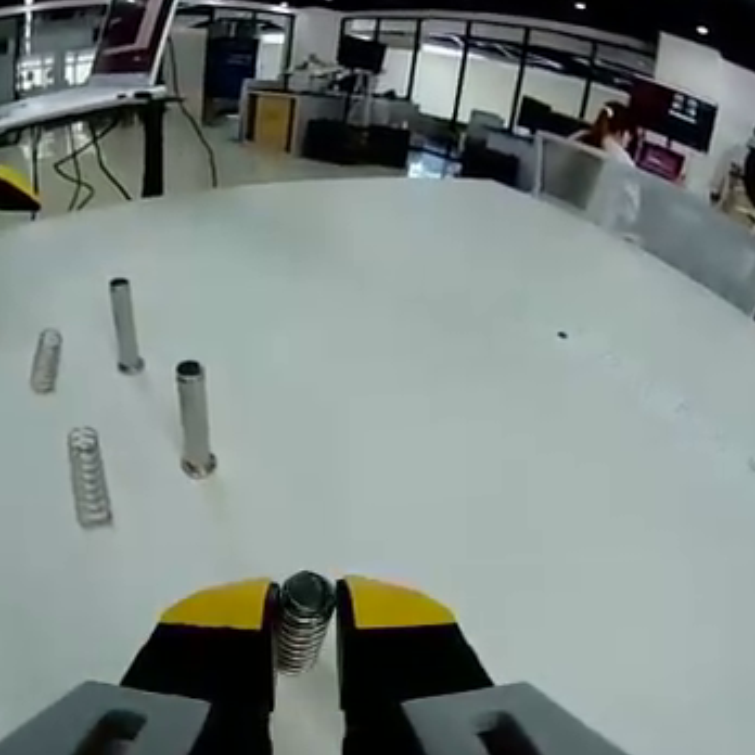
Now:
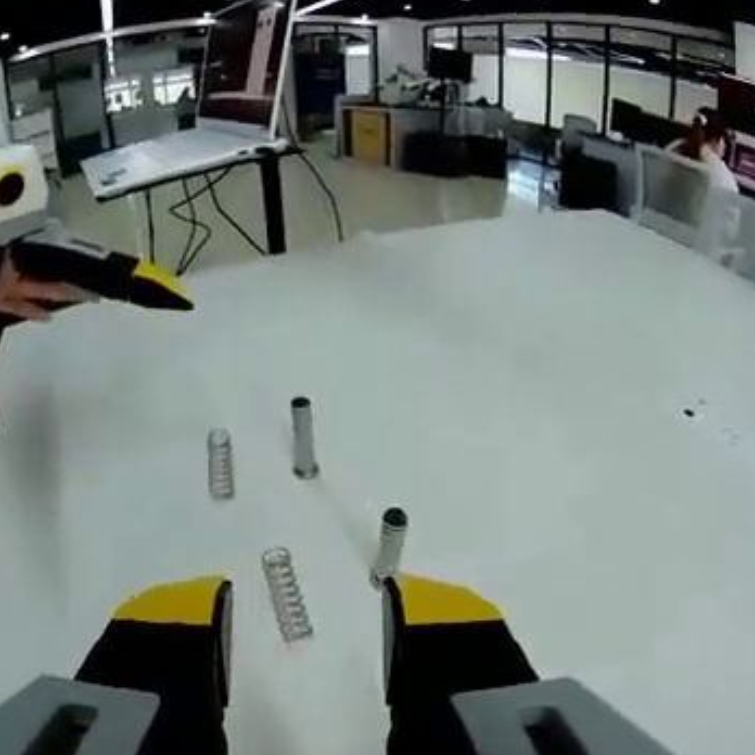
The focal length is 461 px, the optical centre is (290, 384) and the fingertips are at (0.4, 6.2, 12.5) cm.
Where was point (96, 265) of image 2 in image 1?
out of view
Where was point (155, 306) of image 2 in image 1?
[5, 209]
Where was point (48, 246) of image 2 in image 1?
out of view
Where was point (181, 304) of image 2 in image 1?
[29, 205]
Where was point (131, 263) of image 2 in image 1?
out of view
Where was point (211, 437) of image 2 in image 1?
[42, 337]
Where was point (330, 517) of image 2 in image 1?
[150, 411]
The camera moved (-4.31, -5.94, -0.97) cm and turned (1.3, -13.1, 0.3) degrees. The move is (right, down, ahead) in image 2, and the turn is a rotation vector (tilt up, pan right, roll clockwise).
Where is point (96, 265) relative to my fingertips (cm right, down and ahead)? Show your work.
Match in image 1: out of view, so can't triangulate
Depth: about 27.9 cm
Right of the camera: about -12.9 cm
Down from the camera: about -7.9 cm
From the fingertips = (right, down, depth) - fingertips = (-12.9, -7.9, 27.9) - (0.4, 6.2, 12.5) = (-13.3, -14.1, 15.4) cm
Between the fingers? no
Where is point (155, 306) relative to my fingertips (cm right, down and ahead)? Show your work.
Match in image 1: (5, 209)
Lens distortion: too large to triangulate
Depth: about 29.7 cm
Right of the camera: about -9.1 cm
Down from the camera: about -5.2 cm
From the fingertips = (right, down, depth) - fingertips = (-9.1, -5.2, 29.7) - (0.4, 6.2, 12.5) = (-9.5, -11.4, 17.2) cm
Between the fingers? no
